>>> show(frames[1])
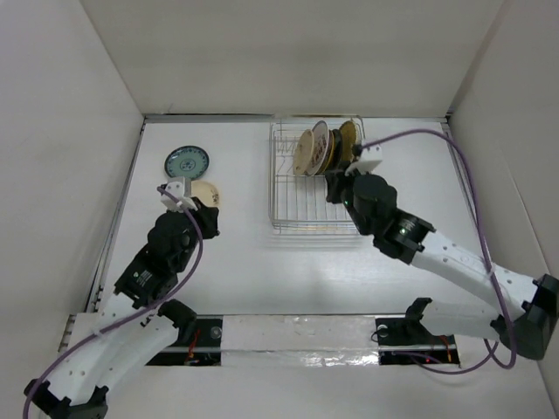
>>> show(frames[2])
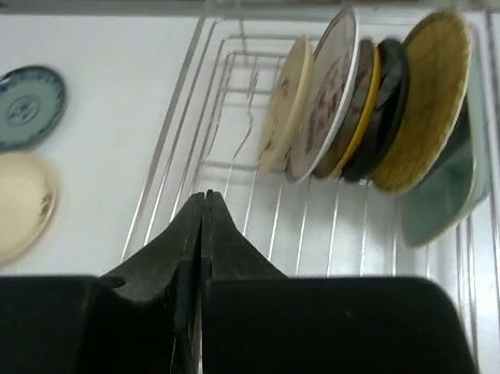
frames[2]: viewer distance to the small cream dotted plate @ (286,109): 409mm
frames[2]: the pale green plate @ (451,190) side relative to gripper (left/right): Right
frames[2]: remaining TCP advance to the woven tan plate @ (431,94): 179mm
